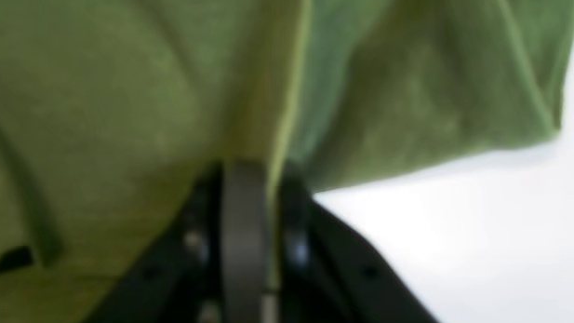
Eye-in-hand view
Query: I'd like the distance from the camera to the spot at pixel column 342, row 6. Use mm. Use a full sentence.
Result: In this image, the depth of the spot at pixel column 342, row 6 is roughly 131 millimeters.
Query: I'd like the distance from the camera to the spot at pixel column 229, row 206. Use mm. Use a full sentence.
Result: In this image, the depth of the spot at pixel column 229, row 206 is roughly 92 millimeters.
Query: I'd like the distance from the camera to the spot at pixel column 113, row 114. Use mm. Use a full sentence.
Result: In this image, the depth of the spot at pixel column 113, row 114 is roughly 127 millimeters.
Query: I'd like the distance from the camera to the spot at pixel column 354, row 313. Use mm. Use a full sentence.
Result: In this image, the depth of the spot at pixel column 354, row 313 is roughly 75 millimeters.
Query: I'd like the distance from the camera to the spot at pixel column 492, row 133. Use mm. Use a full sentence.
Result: In this image, the depth of the spot at pixel column 492, row 133 is roughly 125 millimeters.
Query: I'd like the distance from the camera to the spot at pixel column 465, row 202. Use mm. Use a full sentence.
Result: In this image, the depth of the spot at pixel column 465, row 202 is roughly 142 millimeters.
